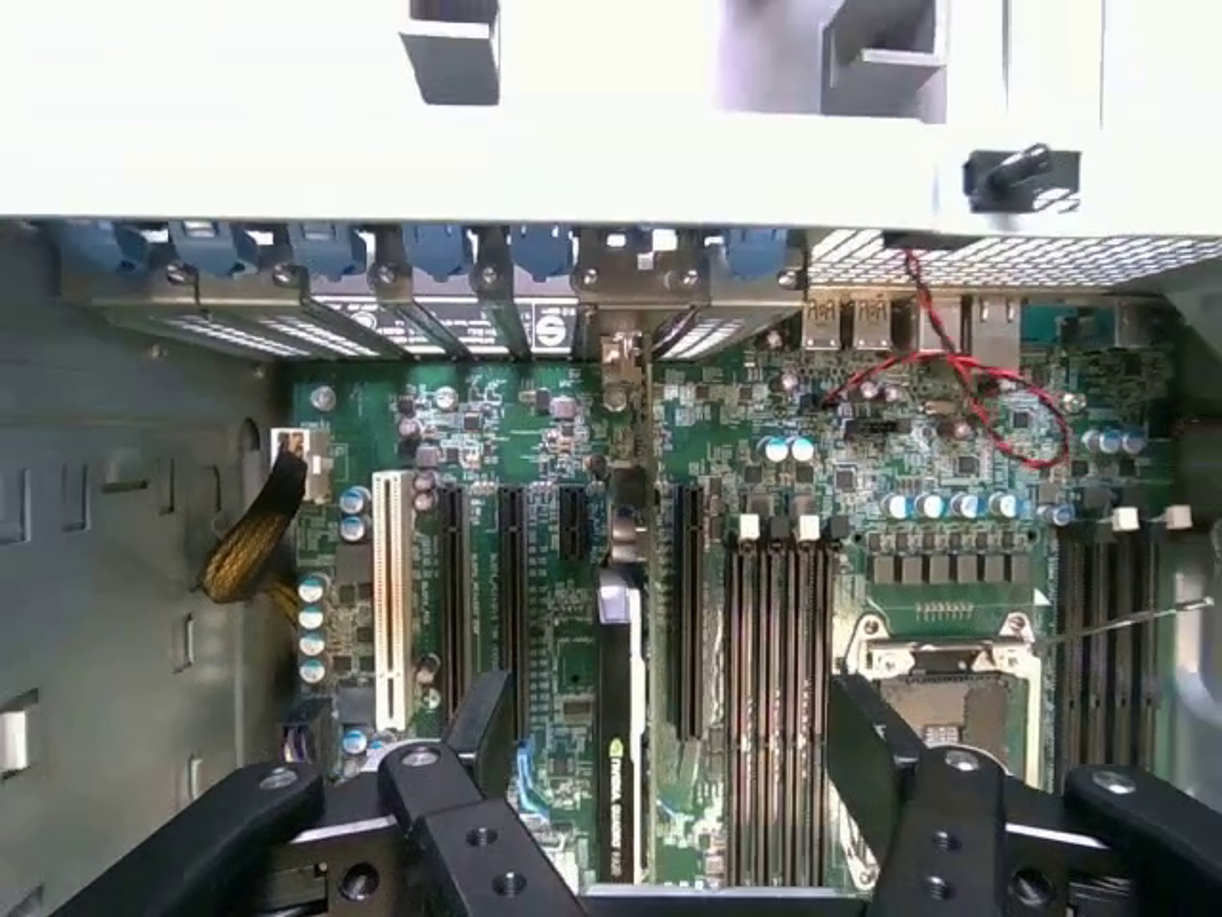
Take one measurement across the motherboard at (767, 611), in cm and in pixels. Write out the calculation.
Physical size ~ 30.8 cm
Edge pixels: (298, 650), (1153, 580)
Size in the image = sqrt((1153 - 298)**2 + (650 - 580)**2) = 858 px
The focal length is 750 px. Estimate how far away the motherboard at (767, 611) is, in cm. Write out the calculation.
Depth = focal length * physical size / size in the image = 750 * 30.8 / 858 = 26.9 cm
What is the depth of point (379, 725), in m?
0.25
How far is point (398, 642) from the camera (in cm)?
24.8
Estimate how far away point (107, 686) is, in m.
0.16
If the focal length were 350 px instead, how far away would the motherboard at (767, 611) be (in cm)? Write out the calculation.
Depth = focal length * physical size / size in the image = 350 * 30.8 / 858 = 12.6 cm
